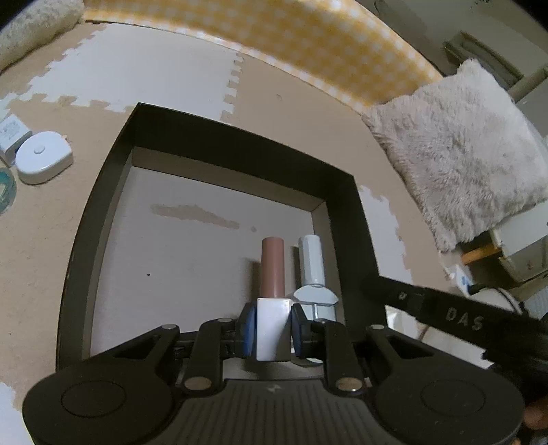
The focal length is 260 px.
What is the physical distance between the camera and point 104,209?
0.138 m

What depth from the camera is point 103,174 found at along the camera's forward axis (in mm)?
114

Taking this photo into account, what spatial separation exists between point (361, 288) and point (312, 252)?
2.05 inches

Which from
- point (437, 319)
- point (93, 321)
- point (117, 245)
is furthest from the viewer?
point (117, 245)

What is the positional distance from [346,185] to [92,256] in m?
0.217

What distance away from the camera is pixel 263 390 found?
0.192 feet

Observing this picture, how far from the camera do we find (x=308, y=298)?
0.200 metres

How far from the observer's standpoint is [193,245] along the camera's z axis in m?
0.194

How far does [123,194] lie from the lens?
0.179 m

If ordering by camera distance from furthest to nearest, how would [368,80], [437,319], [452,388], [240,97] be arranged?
1. [368,80]
2. [240,97]
3. [437,319]
4. [452,388]

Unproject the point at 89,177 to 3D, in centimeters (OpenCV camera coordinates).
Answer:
(-15.7, -6.2, 17.0)

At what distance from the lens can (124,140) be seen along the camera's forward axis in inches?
5.55

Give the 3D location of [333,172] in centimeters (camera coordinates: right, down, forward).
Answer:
(5.5, -7.1, 22.3)

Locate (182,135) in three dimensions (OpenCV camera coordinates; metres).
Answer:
(-0.070, -0.089, 0.176)

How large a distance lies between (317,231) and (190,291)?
0.471 feet

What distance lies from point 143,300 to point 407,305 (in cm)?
17.3

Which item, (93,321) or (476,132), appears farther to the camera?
(476,132)

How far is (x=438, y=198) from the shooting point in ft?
1.387

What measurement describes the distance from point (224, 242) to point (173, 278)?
0.054 meters

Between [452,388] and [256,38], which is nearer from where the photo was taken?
[452,388]

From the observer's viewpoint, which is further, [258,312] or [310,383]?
[258,312]

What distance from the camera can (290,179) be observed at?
0.229 m

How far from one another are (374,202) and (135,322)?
352 mm
